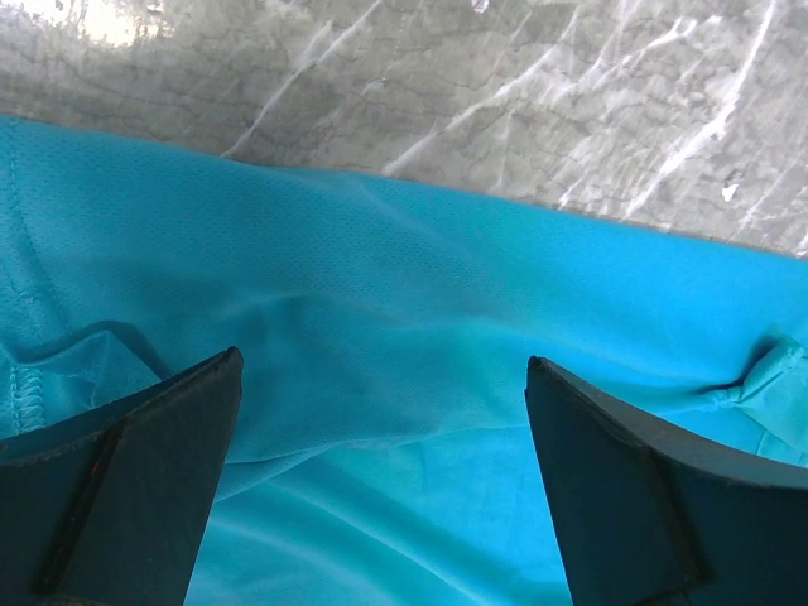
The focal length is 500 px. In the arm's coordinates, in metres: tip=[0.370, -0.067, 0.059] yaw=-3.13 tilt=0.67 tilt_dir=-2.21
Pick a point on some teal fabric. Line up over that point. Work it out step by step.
Teal fabric: at (388, 308)
Spot straight below the gripper: (338, 316)
Offset right in the picture ≈ 0.021 m
Offset up in the picture ≈ 0.000 m
Picture right, in the arm's axes = (cos(yaw), sin(yaw)) = (cos(-3.13), sin(-3.13)) = (-1.000, -0.012)
Picture up, in the arm's axes = (-sin(yaw), cos(yaw)) = (0.012, -1.000)
Move = offset right × picture right + offset up × picture up = 0.021 × (-1.000, -0.012) + 0.000 × (0.012, -1.000) = (-0.021, 0.000) m
Goal = tip + move = (0.370, -0.067) + (-0.021, 0.000) = (0.349, -0.067) m
Length of the move = √((-0.021)² + 0.000²) = 0.021 m
Already lined up (within 0.02 m)? 0.021 ≥ 0.02, so no
